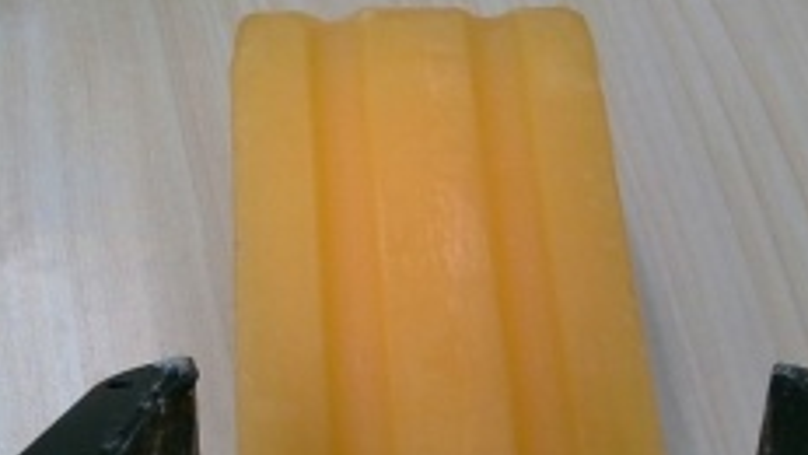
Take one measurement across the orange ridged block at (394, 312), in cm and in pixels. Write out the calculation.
True size ≈ 7.0 cm
Opposite edges: (237, 318), (640, 305)
Apparent size = √((640 − 237)² + (318 − 305)²) = 403 px
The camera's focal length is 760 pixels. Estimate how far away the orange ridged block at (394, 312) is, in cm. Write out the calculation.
Distance = focal length × true size / apparent size = 760 × 7.0 / 403 = 13.2 cm
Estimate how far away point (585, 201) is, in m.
0.138
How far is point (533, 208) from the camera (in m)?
0.138
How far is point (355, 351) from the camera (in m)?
0.129
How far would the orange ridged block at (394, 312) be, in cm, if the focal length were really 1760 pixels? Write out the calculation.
Distance = focal length × true size / apparent size = 1760 × 7.0 / 403 = 30.6 cm
